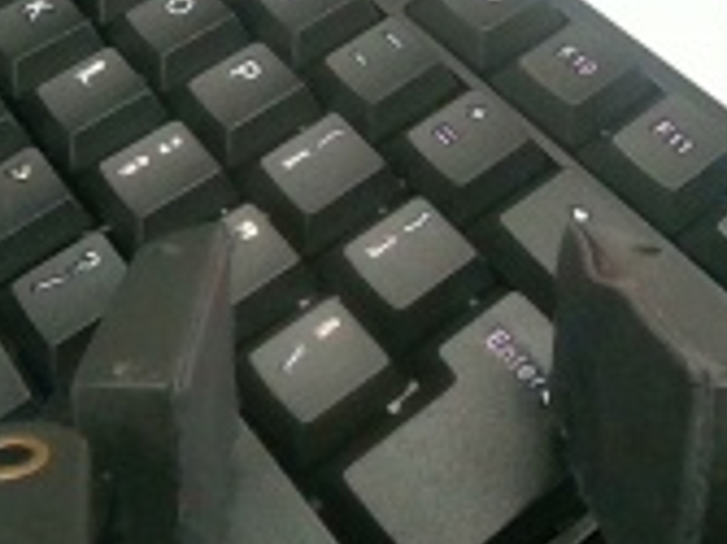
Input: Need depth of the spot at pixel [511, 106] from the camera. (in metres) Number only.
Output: 0.145
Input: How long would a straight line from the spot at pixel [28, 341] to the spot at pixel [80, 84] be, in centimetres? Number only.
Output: 4.2
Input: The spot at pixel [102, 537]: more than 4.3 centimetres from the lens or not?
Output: yes
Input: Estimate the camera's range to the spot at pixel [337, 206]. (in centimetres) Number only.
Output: 13.0
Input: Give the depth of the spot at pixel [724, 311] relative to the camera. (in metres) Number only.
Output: 0.080
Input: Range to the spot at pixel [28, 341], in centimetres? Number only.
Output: 12.3
